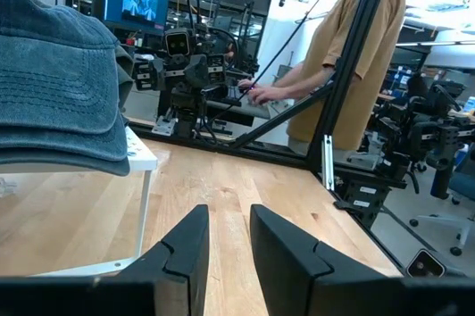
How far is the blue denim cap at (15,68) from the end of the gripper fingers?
It's 0.162 m.
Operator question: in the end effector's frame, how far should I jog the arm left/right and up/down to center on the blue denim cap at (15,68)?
You'd move 0.125 m to the left and 0.050 m up.
